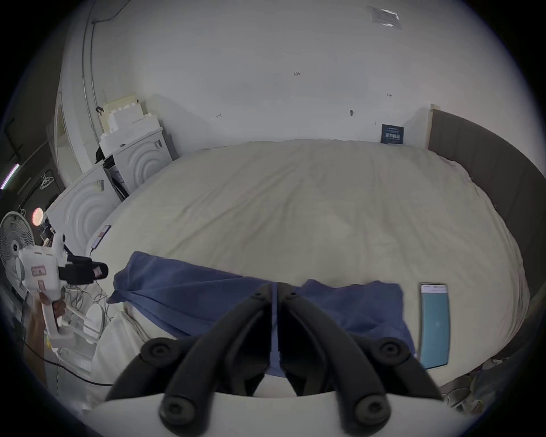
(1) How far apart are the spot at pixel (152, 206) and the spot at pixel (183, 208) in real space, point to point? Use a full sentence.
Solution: The straight-line distance between the spot at pixel (152, 206) and the spot at pixel (183, 208) is 23.1 centimetres.
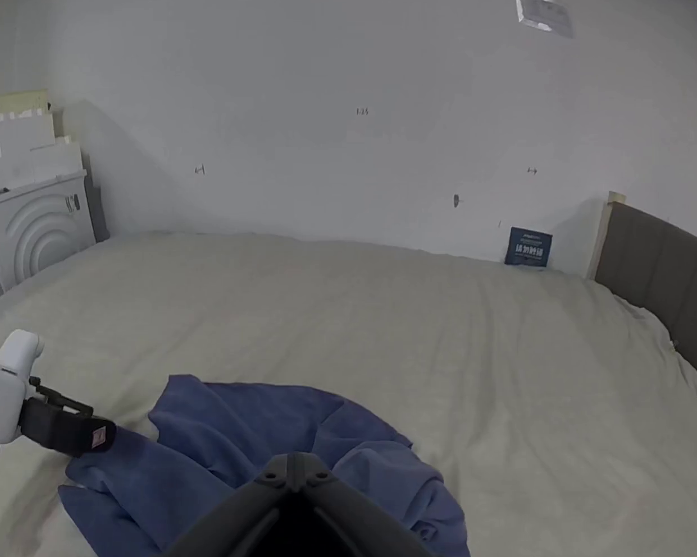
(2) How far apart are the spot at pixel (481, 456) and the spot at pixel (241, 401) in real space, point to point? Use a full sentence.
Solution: The straight-line distance between the spot at pixel (481, 456) and the spot at pixel (241, 401) is 30.9 centimetres.
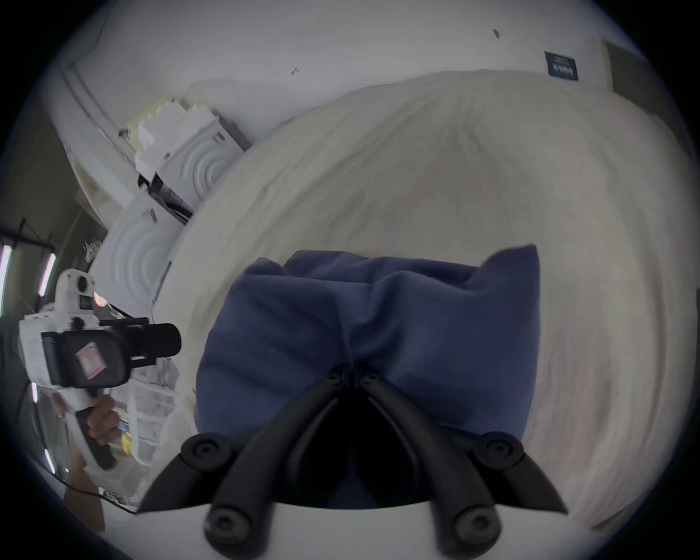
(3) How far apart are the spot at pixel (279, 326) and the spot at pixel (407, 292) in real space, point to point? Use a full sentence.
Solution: The straight-line distance between the spot at pixel (279, 326) and the spot at pixel (407, 292) is 9.5 centimetres.
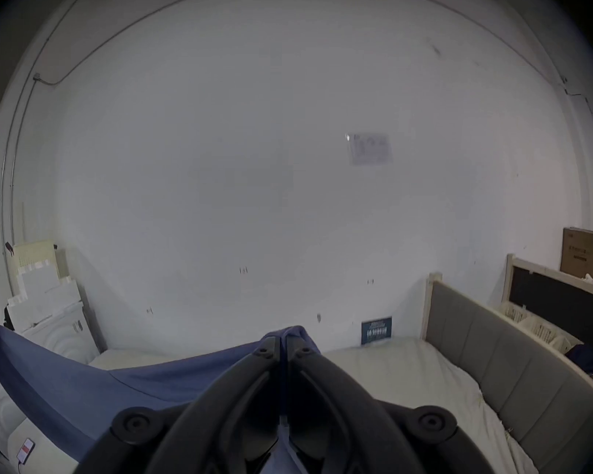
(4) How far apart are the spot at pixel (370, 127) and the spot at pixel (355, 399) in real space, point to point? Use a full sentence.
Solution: The straight-line distance between the spot at pixel (370, 127) and the spot at pixel (355, 399) is 110.0 centimetres.
